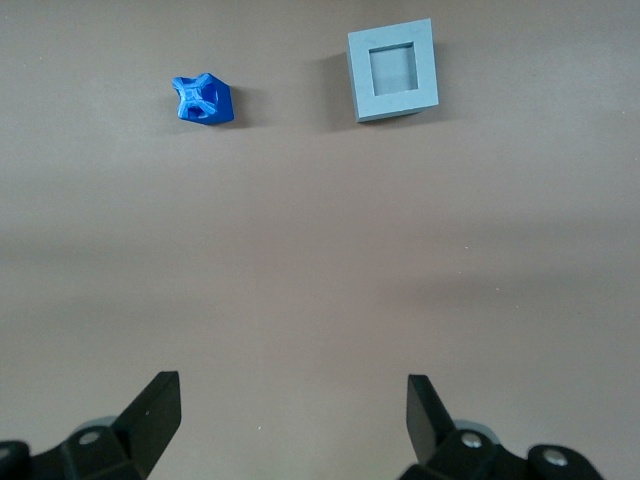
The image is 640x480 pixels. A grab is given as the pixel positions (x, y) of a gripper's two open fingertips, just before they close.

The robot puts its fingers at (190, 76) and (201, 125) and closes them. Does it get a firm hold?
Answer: Yes

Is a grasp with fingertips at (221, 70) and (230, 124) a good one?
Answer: No

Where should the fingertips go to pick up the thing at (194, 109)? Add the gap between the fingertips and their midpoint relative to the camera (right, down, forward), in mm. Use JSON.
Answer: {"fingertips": [[195, 70], [210, 130]], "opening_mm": 70, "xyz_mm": [-145, -166, 456]}

